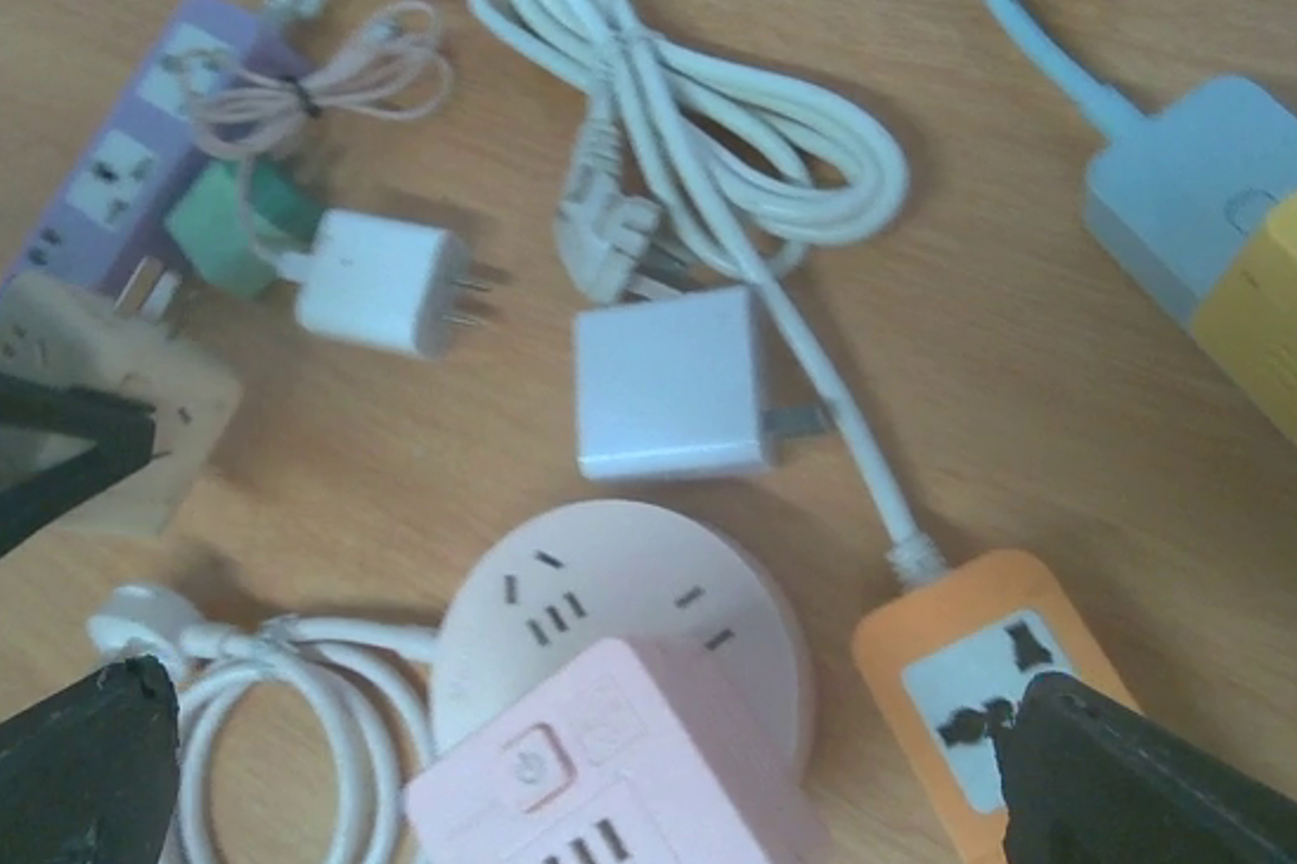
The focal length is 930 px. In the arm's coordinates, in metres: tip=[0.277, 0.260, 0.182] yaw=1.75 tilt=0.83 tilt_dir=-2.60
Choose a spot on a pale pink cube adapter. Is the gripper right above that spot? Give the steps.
Pale pink cube adapter: at (623, 822)
Where the gripper would land: (801, 702)
Gap right in the image ~ -0.025 m
Gap up in the image ~ -0.021 m
Image right, in the arm's axes = (cos(yaw), sin(yaw)) = (cos(1.75), sin(1.75)) = (-0.178, 0.984)
Image up, in the arm's axes = (-sin(yaw), cos(yaw)) = (-0.984, -0.178)
Move = gap right * image right + gap up * image up = -0.025 * (-0.178, 0.984) + (-0.021) * (-0.984, -0.178) = (0.025, -0.021) m
Target = tip + move = (0.277, 0.260) + (0.025, -0.021) = (0.302, 0.239) m
Length of the move = sqrt(0.025**2 + (-0.021)**2) = 0.033 m
Lined up (within 0.02 m)? 0.033 >= 0.02, so no
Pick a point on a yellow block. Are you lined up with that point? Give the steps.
Yellow block: at (1269, 320)
Where the gripper would land: (801, 702)
Gap right in the image ~ 0.098 m
Gap up in the image ~ 0.070 m
Image right, in the arm's axes = (cos(yaw), sin(yaw)) = (cos(1.75), sin(1.75)) = (-0.178, 0.984)
Image up, in the arm's axes = (-sin(yaw), cos(yaw)) = (-0.984, -0.178)
Move = gap right * image right + gap up * image up = 0.098 * (-0.178, 0.984) + 0.070 * (-0.984, -0.178) = (-0.086, 0.084) m
Target = tip + move = (0.277, 0.260) + (-0.086, 0.084) = (0.191, 0.344) m
Length of the move = sqrt((-0.086)**2 + 0.084**2) = 0.120 m
Lined up (within 0.02 m)? 0.120 >= 0.02, so no
